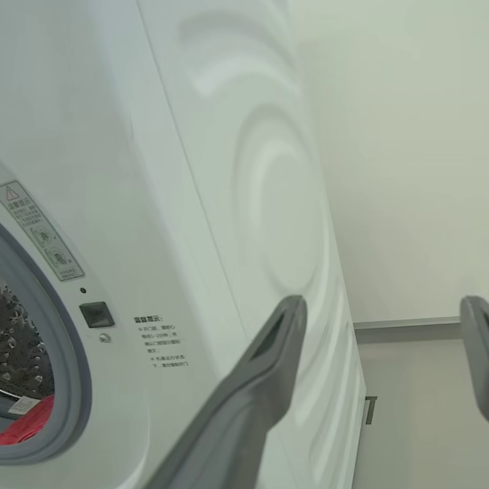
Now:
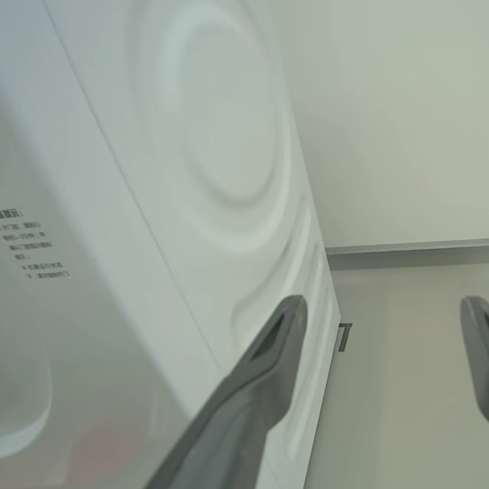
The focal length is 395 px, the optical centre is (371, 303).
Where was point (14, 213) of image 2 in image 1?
[156, 318]
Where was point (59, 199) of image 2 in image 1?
[192, 309]
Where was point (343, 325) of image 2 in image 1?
[369, 398]
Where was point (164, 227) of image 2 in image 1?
[250, 322]
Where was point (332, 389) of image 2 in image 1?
[362, 459]
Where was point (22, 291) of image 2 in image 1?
[145, 376]
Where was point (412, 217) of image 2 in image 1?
[431, 294]
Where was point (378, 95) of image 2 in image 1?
[400, 193]
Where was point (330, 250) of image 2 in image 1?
[357, 325]
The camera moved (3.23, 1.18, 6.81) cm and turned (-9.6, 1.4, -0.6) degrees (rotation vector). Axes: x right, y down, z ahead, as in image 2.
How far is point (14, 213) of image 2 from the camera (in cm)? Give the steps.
Match in image 1: (156, 318)
Lens distortion: too large to triangulate
Estimated depth: about 20.7 cm
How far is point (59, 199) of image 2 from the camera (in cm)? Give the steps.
Match in image 1: (192, 309)
Lens distortion: too large to triangulate
Estimated depth: about 20.4 cm
